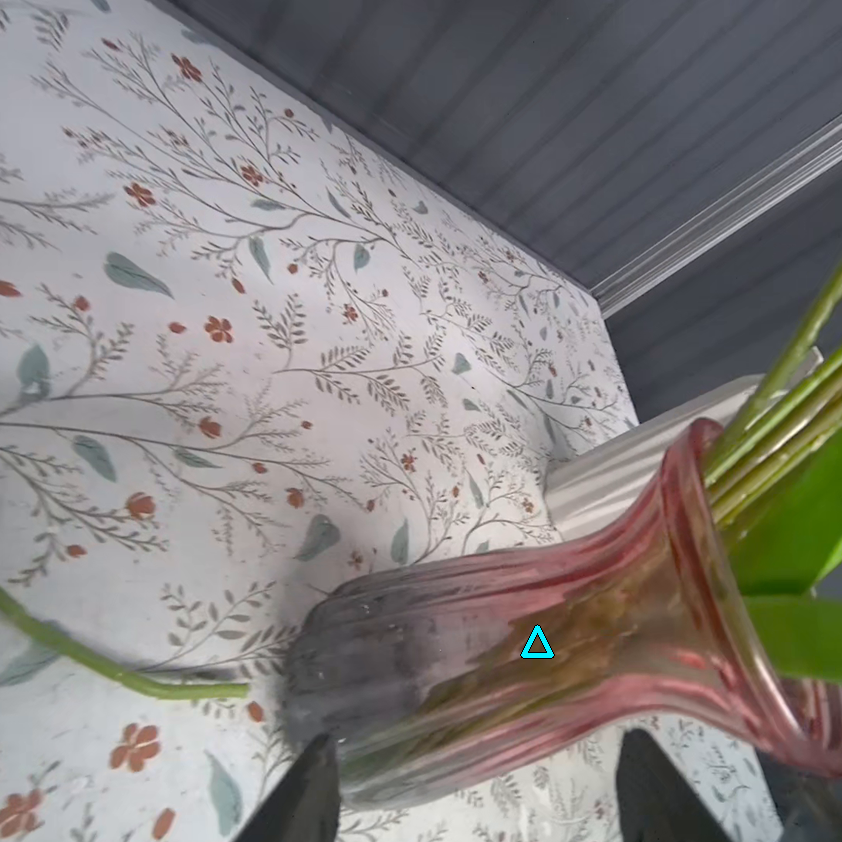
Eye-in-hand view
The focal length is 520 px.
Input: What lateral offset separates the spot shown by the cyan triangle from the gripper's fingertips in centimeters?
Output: Right by 2.2 cm
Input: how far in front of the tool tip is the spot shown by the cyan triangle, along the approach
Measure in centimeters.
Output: 7.0 cm
